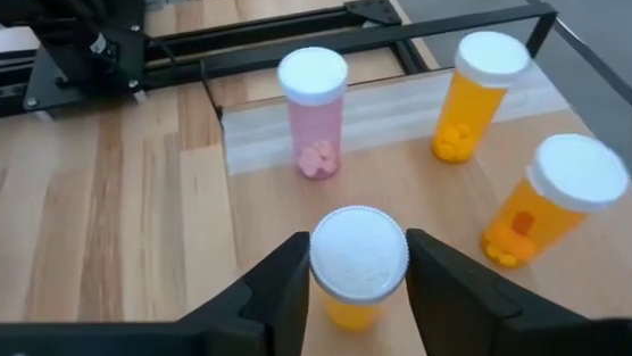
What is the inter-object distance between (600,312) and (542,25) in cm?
16.3

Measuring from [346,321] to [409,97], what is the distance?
134mm

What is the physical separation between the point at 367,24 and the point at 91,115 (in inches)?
13.55

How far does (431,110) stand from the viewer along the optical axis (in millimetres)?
207

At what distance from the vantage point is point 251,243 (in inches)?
6.50

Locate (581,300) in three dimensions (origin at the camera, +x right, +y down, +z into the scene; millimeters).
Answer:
(108, 50, 145)

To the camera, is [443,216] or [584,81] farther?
[584,81]

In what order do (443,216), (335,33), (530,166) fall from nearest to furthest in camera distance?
(530,166) < (443,216) < (335,33)

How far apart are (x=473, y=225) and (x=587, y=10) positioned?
247.4 cm

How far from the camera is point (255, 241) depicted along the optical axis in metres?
0.166

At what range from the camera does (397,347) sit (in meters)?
0.139

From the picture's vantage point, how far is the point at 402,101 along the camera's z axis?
21.2cm

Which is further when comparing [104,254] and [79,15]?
[79,15]

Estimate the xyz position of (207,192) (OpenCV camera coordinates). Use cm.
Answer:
(-10.4, 1.4, 35.6)

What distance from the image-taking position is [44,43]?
37.6 cm

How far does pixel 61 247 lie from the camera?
1.081ft

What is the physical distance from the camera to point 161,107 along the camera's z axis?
423 millimetres

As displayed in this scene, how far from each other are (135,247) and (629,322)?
351mm

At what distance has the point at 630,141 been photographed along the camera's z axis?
146.0 centimetres

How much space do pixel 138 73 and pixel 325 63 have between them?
1.140 ft

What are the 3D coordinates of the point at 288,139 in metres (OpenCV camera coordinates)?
(-0.015, -0.021, 0.198)

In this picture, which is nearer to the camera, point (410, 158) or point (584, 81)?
point (410, 158)

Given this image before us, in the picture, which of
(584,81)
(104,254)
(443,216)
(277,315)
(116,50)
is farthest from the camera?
(584,81)
